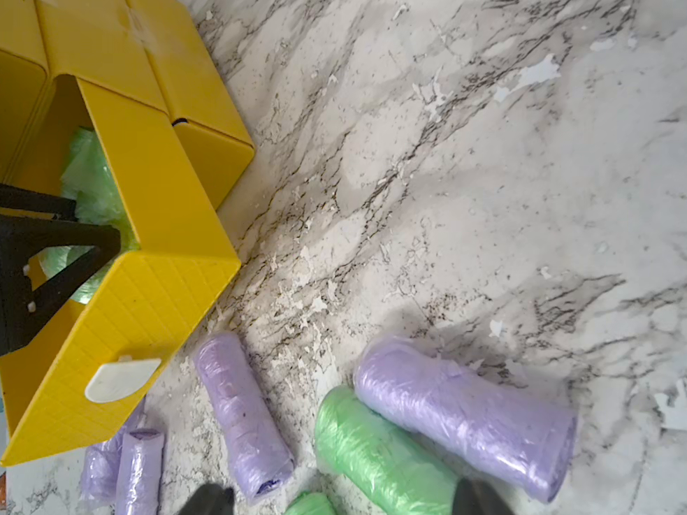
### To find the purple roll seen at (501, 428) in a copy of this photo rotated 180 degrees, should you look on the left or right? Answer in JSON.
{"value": "left"}

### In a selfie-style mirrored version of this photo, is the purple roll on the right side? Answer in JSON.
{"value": "no"}

